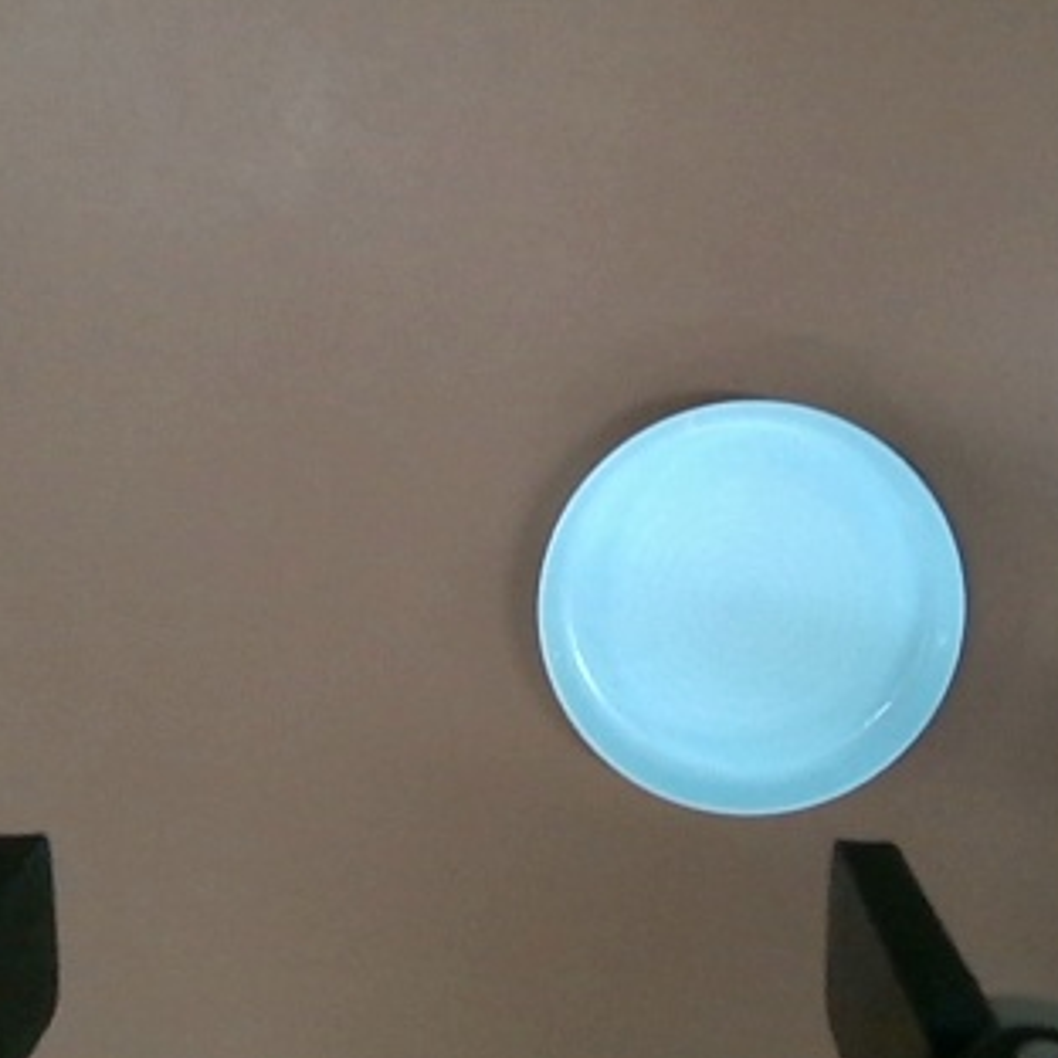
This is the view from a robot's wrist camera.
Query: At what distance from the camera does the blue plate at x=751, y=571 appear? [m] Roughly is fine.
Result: 0.59 m.
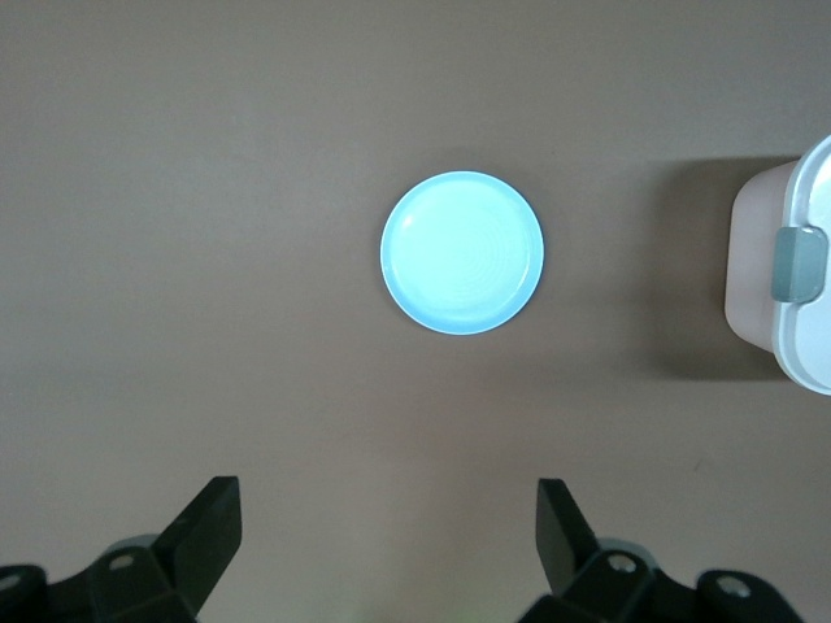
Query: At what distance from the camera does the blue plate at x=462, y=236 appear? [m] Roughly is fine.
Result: 0.58 m.
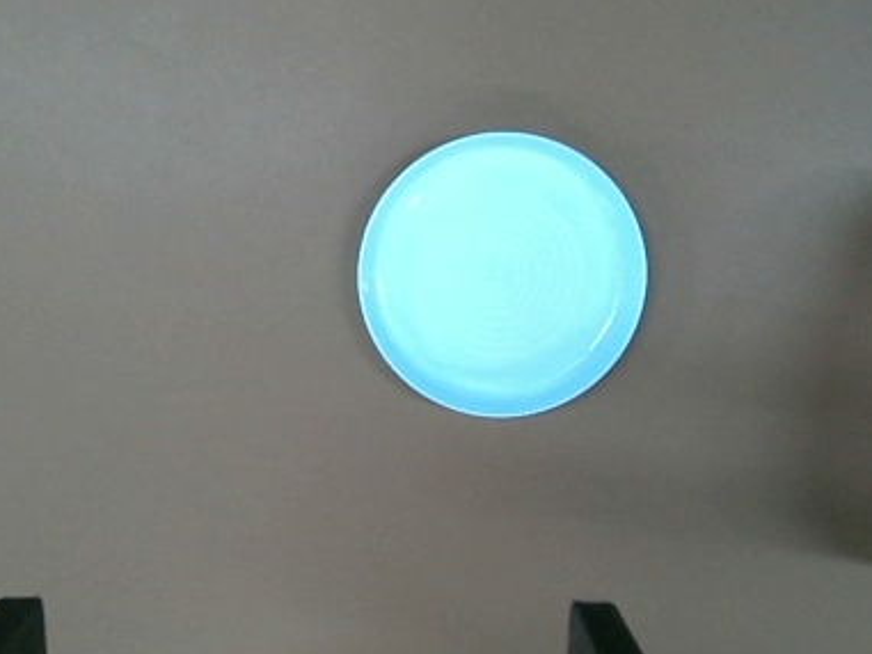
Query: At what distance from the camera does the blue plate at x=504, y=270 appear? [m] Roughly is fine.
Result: 0.59 m.
